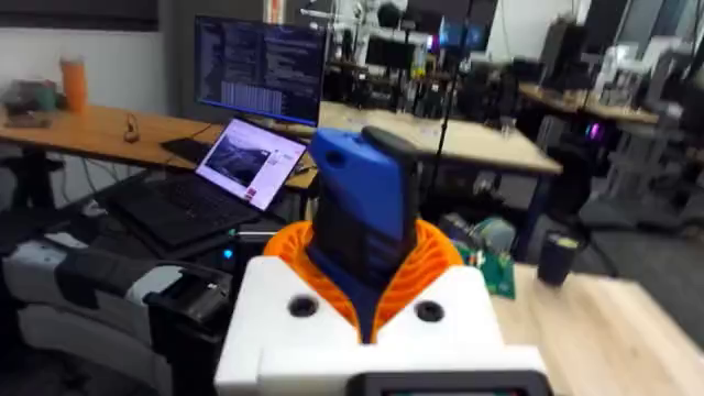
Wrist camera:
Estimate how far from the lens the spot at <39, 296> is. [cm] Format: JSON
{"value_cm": 40.7}
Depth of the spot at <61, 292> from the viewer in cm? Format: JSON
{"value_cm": 39.5}
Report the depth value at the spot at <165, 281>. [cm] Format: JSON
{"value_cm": 37.8}
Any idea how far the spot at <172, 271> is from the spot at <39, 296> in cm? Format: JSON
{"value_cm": 14.6}
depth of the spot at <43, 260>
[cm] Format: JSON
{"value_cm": 39.8}
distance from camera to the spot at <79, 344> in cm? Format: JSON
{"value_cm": 42.2}
